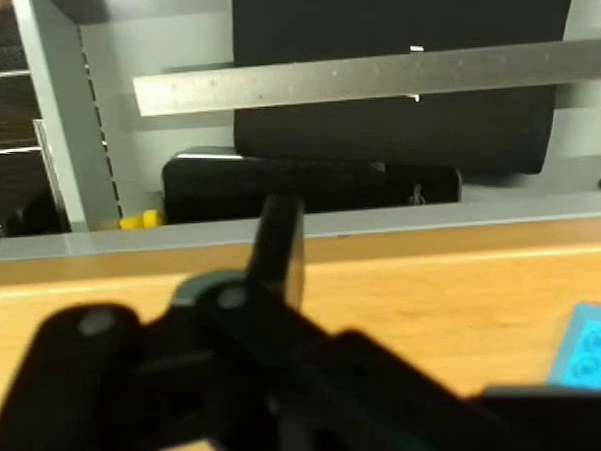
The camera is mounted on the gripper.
Of the surface at 292,288 and the surface at 293,442, the one sitting further away is the surface at 292,288.
The distance from the camera to the surface at 212,136 comes out to 22 inches.
In the real scene, the surface at 316,153 and the surface at 212,136 are separated by 3 inches, point to point.
The 3D distance between the surface at 374,58 and the surface at 293,442 comes to 16 inches.
The vector from the surface at 292,288 to the surface at 570,447 has a length of 3 inches.
The surface at 15,404 sits 4 inches from the camera.
Behind the surface at 570,447, at a greater camera distance, sits the surface at 316,153, by 17 inches.
